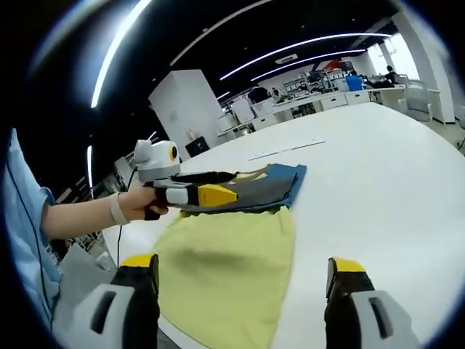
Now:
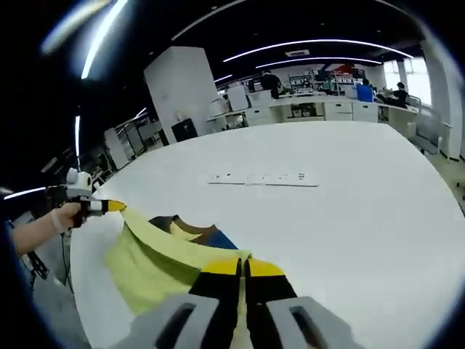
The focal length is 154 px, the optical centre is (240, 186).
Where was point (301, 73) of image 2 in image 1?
[295, 78]
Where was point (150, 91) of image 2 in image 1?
[157, 115]
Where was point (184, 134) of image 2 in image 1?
[197, 151]
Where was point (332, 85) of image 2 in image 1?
[325, 83]
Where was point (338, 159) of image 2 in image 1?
[335, 128]
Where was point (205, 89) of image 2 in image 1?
[210, 107]
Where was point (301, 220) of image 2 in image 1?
[320, 154]
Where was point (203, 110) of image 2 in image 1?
[211, 127]
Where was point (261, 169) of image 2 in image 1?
[285, 144]
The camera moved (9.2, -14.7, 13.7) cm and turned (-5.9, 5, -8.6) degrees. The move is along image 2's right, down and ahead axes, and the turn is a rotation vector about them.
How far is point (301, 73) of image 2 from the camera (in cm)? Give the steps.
In image 1: (295, 78)
Lens distortion: too large to triangulate
Depth by eye ≈ 441.9 cm
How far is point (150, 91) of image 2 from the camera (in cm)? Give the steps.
In image 1: (157, 115)
Lens distortion: too large to triangulate
Depth by eye ≈ 238.7 cm
